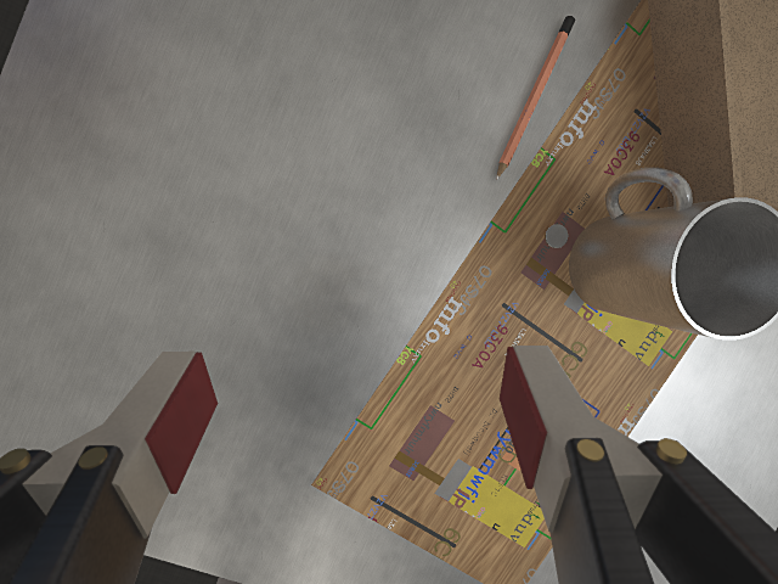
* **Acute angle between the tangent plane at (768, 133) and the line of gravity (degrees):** 90
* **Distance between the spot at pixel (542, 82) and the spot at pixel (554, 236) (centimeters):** 12.7
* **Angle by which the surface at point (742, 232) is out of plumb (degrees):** 0
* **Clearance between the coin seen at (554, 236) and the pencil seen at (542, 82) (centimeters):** 6.2
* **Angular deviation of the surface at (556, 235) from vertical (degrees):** 90
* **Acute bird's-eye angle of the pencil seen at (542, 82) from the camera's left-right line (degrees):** 65
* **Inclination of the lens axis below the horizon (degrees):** 81
